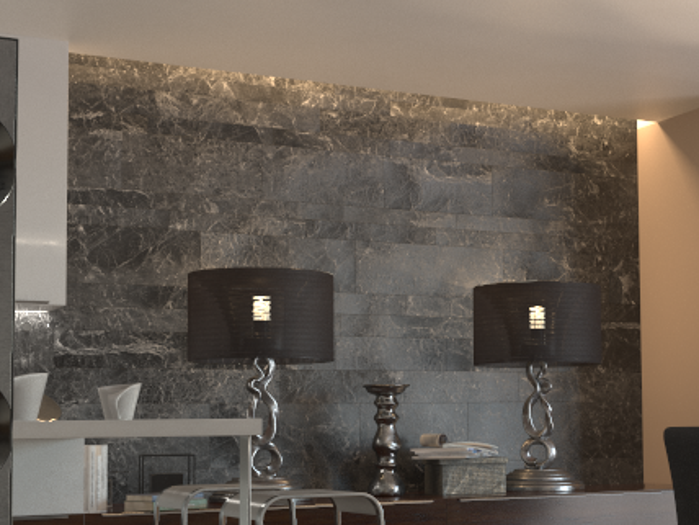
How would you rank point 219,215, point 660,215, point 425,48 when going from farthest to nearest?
point 660,215 → point 219,215 → point 425,48

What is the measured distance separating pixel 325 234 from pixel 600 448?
1.74 metres

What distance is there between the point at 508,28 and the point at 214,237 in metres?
1.67

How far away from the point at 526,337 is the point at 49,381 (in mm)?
1986

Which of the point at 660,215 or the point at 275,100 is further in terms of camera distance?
the point at 660,215

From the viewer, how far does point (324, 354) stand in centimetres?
594

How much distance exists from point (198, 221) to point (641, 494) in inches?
89.4

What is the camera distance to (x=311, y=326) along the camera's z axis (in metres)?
5.89

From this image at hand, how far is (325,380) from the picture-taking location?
257 inches

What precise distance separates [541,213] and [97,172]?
2118 millimetres

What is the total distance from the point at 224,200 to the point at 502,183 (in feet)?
4.52

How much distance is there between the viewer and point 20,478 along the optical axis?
531cm

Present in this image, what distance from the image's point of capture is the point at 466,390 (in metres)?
6.78

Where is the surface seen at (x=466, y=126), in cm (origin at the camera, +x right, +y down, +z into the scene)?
(56, -65, 693)

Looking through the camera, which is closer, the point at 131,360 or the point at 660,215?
the point at 131,360

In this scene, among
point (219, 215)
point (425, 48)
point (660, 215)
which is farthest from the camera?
point (660, 215)

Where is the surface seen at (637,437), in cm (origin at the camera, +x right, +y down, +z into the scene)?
(144, 88, 711)

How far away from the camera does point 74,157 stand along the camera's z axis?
623 cm

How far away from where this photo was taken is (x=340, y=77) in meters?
6.38

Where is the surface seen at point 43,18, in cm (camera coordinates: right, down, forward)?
(-110, -89, 561)

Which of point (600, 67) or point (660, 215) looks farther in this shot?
point (660, 215)

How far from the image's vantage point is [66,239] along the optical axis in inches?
229

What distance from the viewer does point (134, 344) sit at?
6234 millimetres
